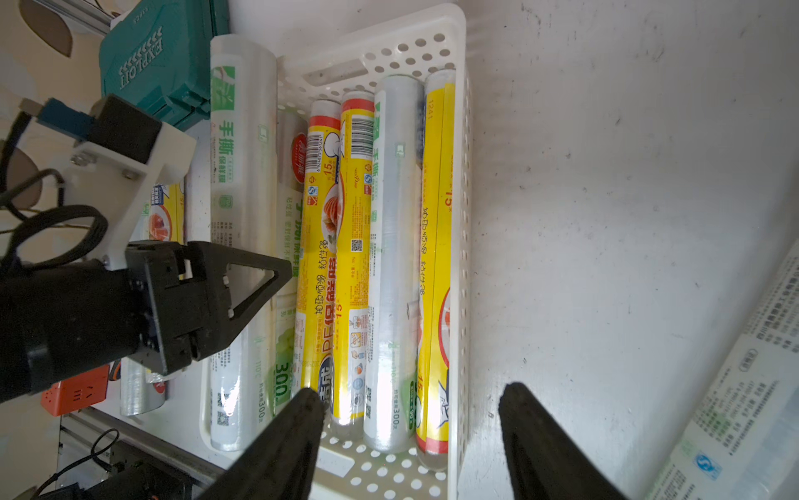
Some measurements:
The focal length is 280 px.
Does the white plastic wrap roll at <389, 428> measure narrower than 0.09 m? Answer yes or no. yes
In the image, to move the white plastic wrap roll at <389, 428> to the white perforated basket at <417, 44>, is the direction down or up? up
